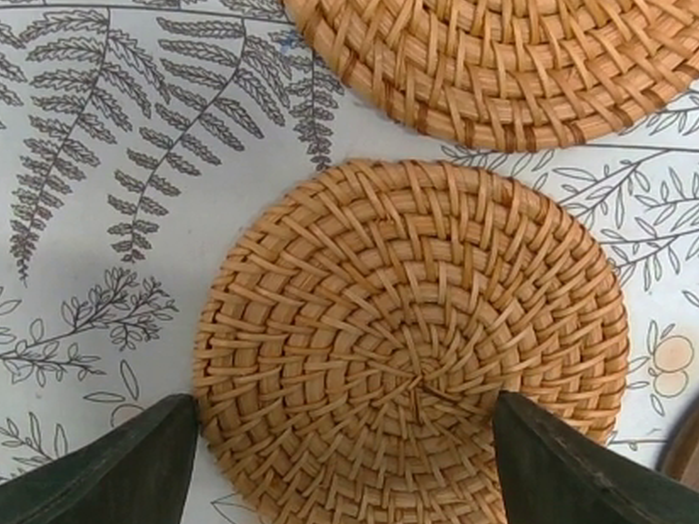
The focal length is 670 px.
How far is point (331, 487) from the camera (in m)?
0.15
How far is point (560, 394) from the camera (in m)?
0.15
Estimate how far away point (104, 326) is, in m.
0.14
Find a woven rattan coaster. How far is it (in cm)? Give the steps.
Location: (404, 290)
Edges: (255, 505), (556, 204)
Span in pixels = √((556 − 255)² + (505 − 204)²) = 426 px
True span ≈ 9.6 cm
Distance from the camera = focal length × true span / span in pixels = 670 × 9.6 / 426 = 15.1 cm
